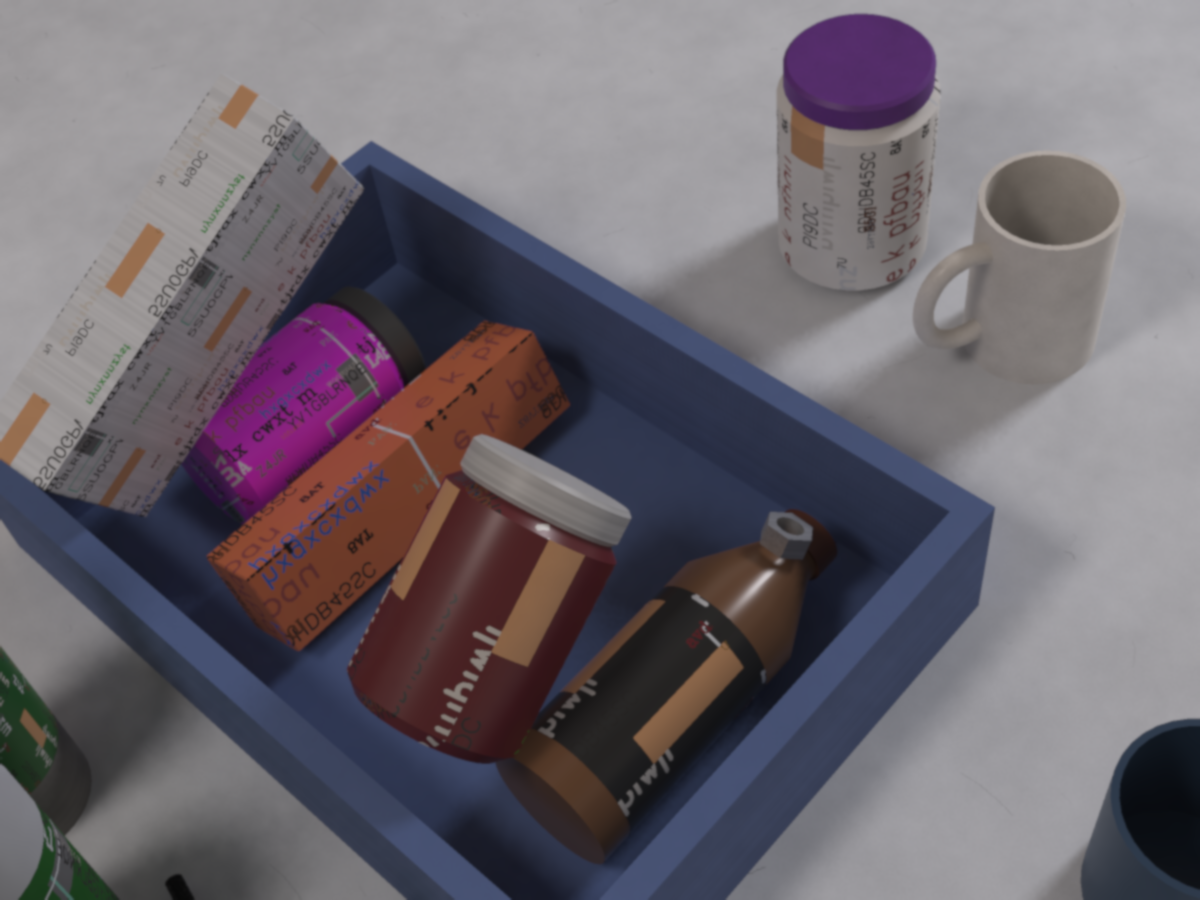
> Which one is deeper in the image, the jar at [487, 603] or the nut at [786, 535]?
the nut
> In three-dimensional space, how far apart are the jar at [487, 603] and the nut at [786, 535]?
approx. 14.8 cm
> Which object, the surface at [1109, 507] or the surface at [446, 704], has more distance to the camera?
the surface at [1109, 507]
